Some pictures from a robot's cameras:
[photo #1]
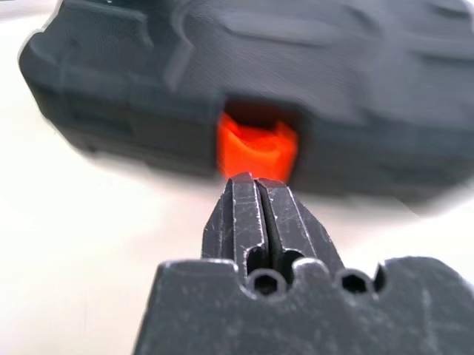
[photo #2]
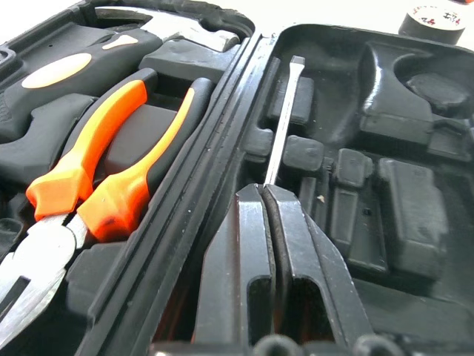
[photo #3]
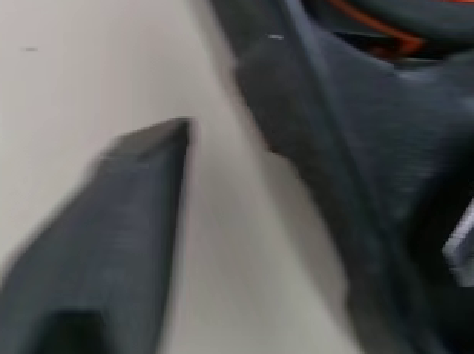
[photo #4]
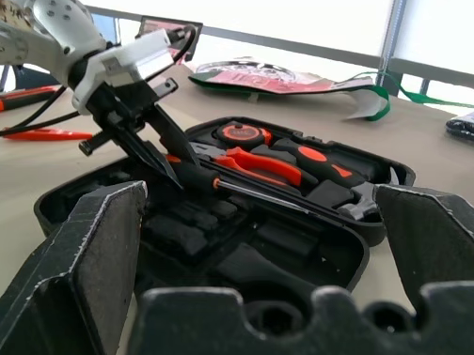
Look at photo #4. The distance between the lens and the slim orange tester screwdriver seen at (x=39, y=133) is 18.0 in.
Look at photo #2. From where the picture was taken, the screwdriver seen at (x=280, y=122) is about 5.6 in away.
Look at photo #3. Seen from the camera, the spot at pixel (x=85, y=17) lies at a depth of 4.3 in.
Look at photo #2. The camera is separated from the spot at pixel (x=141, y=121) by 5.5 in.
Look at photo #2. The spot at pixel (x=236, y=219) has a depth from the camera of 2.9 in.
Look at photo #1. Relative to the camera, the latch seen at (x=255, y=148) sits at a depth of 4.5 in.
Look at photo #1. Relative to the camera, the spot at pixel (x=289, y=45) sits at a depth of 5.0 in.
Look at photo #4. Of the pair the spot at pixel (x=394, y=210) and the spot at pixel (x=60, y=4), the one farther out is the spot at pixel (x=60, y=4).
